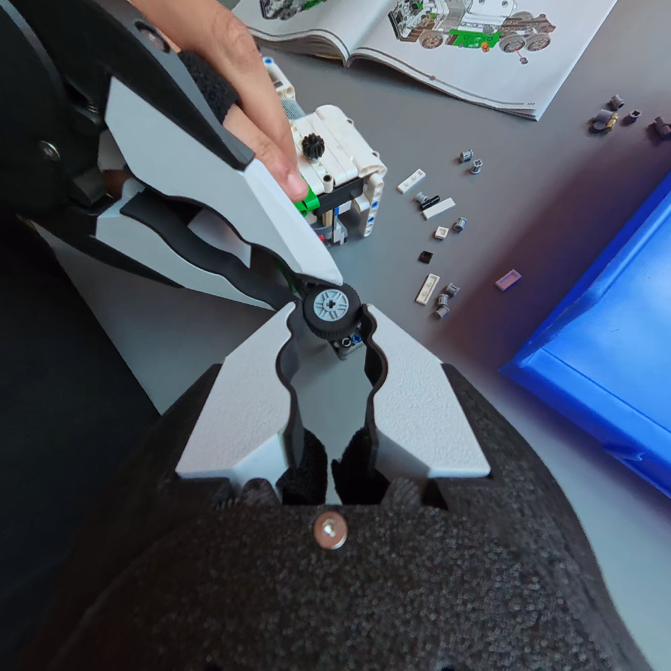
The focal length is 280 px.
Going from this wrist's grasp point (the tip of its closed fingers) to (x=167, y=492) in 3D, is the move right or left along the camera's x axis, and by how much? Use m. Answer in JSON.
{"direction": "left", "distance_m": 0.034}

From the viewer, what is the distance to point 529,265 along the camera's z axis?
0.669 feet

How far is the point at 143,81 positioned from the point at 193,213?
0.213 ft

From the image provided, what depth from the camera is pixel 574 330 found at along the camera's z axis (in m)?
0.185

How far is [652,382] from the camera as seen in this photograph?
17.1cm

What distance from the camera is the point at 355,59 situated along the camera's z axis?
28.6 cm

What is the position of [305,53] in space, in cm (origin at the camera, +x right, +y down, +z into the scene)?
(-3.2, -29.9, 29.9)

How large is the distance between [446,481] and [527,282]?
19.4 centimetres

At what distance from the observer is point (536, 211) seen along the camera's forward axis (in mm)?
212

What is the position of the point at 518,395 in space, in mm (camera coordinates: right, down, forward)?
(121, 39, 186)

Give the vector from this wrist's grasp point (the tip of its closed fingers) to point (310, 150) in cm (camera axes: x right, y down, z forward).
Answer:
(-1.4, -9.0, 0.8)

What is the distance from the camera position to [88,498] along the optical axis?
6.71 inches

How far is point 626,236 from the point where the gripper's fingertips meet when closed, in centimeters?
16.9

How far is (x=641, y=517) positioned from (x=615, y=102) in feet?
0.946

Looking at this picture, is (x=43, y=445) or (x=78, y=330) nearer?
(x=43, y=445)

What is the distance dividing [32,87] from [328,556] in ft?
0.472

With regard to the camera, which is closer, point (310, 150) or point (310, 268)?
point (310, 268)

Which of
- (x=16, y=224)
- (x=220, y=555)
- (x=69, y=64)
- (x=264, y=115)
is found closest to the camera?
(x=220, y=555)

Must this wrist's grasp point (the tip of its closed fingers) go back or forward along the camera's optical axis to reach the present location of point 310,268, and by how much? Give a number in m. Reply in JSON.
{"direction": "back", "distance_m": 0.025}

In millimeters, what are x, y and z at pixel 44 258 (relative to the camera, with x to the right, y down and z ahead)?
(-290, -76, 280)

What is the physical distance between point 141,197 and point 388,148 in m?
0.216

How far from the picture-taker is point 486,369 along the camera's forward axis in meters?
0.193

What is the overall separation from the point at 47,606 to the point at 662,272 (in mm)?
400

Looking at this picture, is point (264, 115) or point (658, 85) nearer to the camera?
point (264, 115)

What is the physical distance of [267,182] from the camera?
10.4 cm

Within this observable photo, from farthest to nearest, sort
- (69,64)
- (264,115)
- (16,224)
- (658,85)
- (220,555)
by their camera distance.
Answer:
(16,224) > (658,85) > (264,115) > (69,64) > (220,555)

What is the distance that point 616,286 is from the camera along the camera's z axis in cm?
18.6
